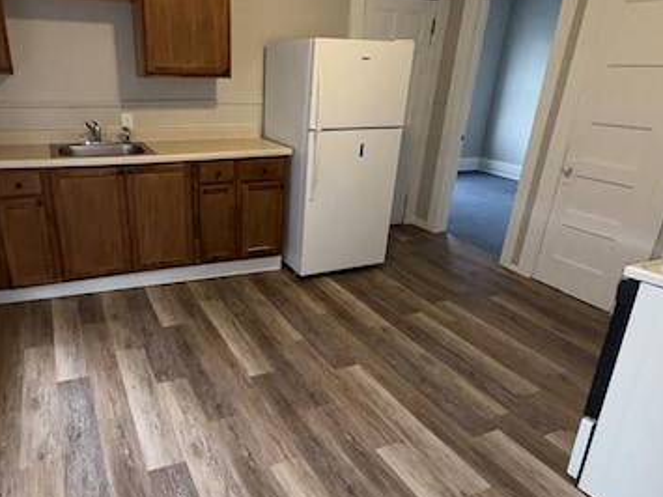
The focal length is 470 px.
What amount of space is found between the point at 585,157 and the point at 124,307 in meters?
3.15

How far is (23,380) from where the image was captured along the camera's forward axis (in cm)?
203

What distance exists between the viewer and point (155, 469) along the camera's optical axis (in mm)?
1672

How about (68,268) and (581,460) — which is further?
(68,268)

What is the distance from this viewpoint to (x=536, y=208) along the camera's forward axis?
147 inches

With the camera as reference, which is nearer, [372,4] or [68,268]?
[68,268]

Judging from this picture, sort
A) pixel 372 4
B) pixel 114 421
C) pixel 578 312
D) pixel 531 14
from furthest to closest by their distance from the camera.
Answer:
pixel 531 14 → pixel 372 4 → pixel 578 312 → pixel 114 421

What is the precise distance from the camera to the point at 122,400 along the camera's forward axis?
6.54 ft

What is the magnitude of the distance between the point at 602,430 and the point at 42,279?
9.58 feet

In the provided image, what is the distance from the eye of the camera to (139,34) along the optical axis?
2.87m

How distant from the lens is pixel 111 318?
2638 millimetres

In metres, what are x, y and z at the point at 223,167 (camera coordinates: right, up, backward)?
(-0.74, 0.53, -3.07)

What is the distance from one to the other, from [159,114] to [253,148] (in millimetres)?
734

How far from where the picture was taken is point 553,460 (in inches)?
79.0

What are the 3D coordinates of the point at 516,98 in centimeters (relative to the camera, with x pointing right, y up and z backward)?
(243, 203, -700)

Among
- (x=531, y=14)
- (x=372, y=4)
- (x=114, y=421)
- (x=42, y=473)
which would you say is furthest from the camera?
(x=531, y=14)

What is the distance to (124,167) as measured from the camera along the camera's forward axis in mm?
2732

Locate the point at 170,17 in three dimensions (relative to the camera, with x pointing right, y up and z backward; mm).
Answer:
(-1020, 1426, -2876)

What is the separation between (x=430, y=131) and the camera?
14.9 ft

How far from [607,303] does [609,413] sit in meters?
1.78

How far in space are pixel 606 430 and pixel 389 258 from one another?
228cm

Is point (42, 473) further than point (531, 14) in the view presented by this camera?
No

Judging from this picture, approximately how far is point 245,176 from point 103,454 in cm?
197
